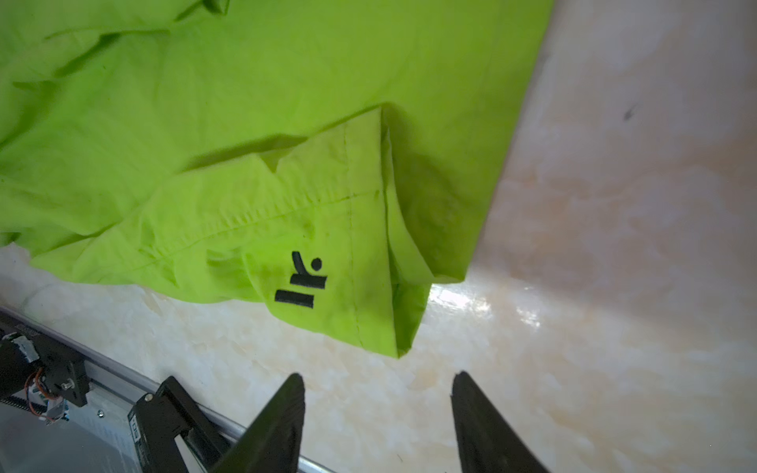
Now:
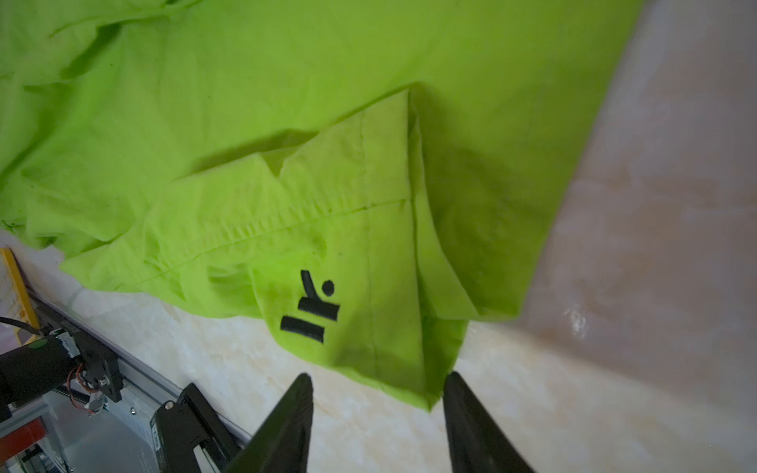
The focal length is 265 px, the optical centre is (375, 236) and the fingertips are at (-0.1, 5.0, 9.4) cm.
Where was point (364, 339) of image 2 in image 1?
[347, 302]
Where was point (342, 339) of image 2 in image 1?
[328, 303]
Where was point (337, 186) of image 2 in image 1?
[325, 180]
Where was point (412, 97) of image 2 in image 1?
[384, 114]
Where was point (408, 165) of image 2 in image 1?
[381, 165]
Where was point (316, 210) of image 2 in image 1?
[307, 200]
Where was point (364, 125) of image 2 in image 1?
[347, 133]
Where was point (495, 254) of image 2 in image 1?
[447, 236]
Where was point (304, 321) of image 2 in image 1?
[296, 293]
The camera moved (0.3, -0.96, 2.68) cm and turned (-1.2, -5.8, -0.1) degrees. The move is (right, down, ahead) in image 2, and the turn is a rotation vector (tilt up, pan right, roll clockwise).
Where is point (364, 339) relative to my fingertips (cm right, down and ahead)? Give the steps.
Same point in image 1: (347, 302)
Lens distortion: small
Corrected for the turn = (347, 302) rotated by (1.2, 5.8, 0.1) degrees = (374, 296)
Disparity in y = 296 - 339 = -43 px
Pixels from centre = 296 - 236 = 60 px
Depth = (focal length * move down - pixels from centre * move ahead) / disparity = (265 * (-0.96) - 60 * 2.68) / (-43) = (-254.4 - 160.8) / (-43) = -415.2 / (-43) = 9.7 cm
Right of the camera ~ -0.4 cm
Down from the camera ~ 3.5 cm
From the fingertips = (right, down, depth) - fingertips = (-0.4, 3.5, 9.7) - (-0.1, 5.0, 9.4) = (-0.3, -1.5, 0.3) cm
Between the fingers? maybe
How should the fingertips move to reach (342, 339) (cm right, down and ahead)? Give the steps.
Same point in image 1: (328, 303)
Lens distortion: small
Corrected for the turn = (328, 303) rotated by (1.2, 5.8, 0.1) degrees = (355, 296)
Disparity in y = 296 - 339 = -43 px
Pixels from centre = 296 - 236 = 60 px
Depth = (focal length * move down - pixels from centre * move ahead) / disparity = (265 * (-0.96) - 60 * 2.68) / (-43) = (-254.4 - 160.8) / (-43) = -415.2 / (-43) = 9.7 cm
Right of the camera ~ -1.2 cm
Down from the camera ~ 3.5 cm
From the fingertips = (right, down, depth) - fingertips = (-1.2, 3.5, 9.7) - (-0.1, 5.0, 9.4) = (-1.1, -1.5, 0.3) cm
Between the fingers? maybe
